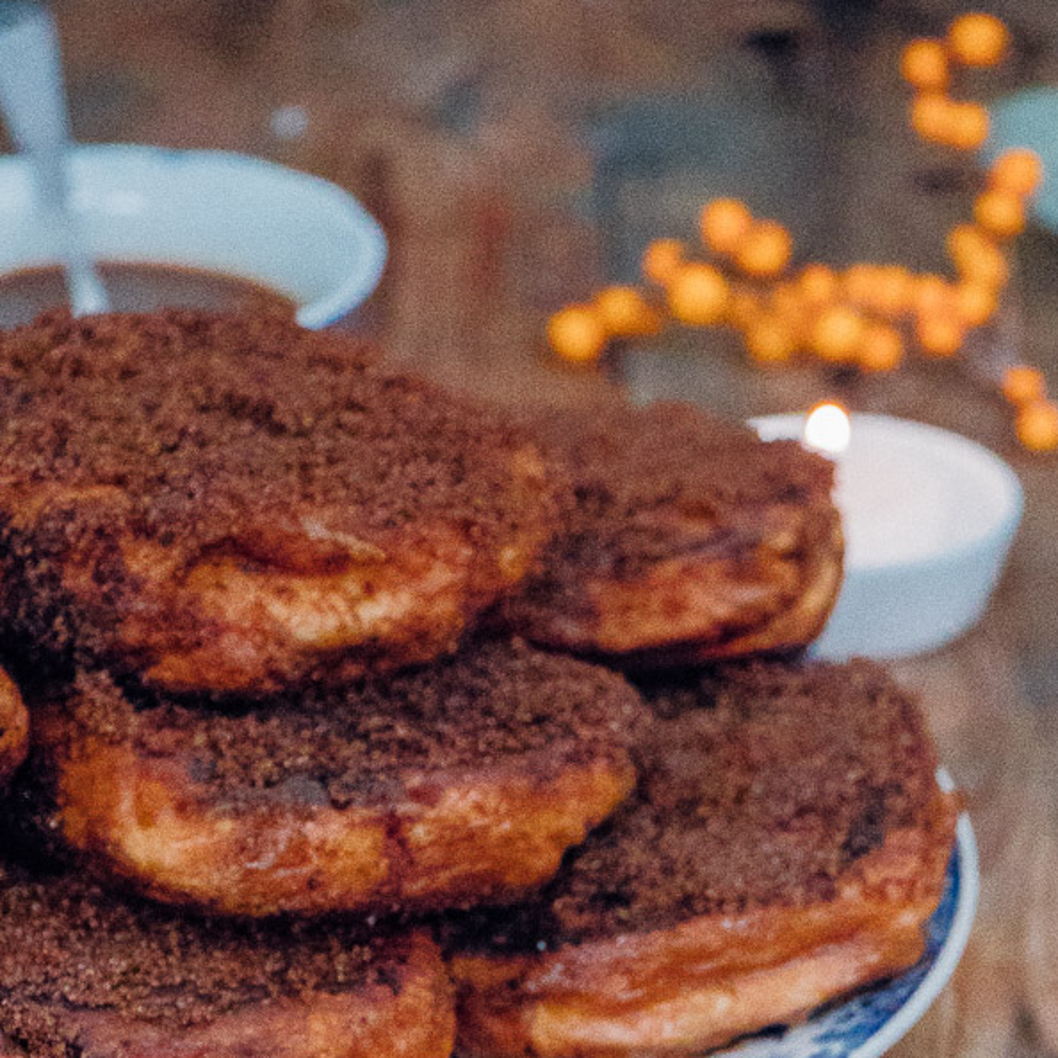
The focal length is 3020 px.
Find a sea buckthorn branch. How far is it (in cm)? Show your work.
Location: (855, 294)
Opposite edges: (551, 346), (1025, 225)
Size in pixels = sqrt((1025 - 551)^2 + (346 - 225)^2) = 489 px
Actual size ≈ 14.2 cm
Depth = focal length * actual size / size in pixels = 3020 * 14.2 / 489 = 87.7 cm
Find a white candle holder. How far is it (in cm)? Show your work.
Location: (912, 535)
Opposite edges: (912, 424), (914, 652)
Size in pixels = sqrt((914 - 912)^2 + (652 - 424)^2) = 228 px
Actual size ≈ 5.6 cm
Depth = focal length * actual size / size in pixels = 3020 * 5.6 / 228 = 74.2 cm
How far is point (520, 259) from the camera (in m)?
0.930
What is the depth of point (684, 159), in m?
1.004
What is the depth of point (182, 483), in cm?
51.5
